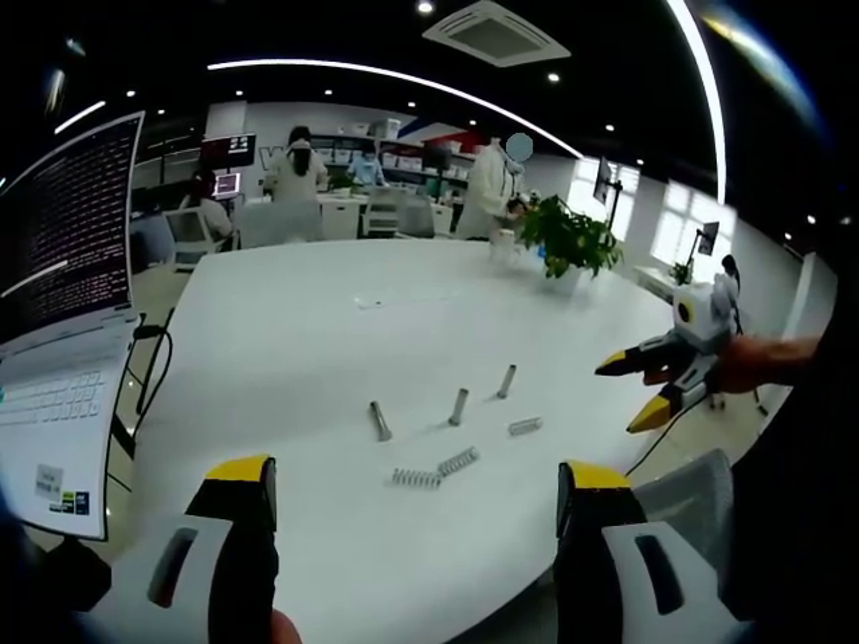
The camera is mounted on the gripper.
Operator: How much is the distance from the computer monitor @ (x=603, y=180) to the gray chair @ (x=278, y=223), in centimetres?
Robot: Straight line: 223.3 cm.
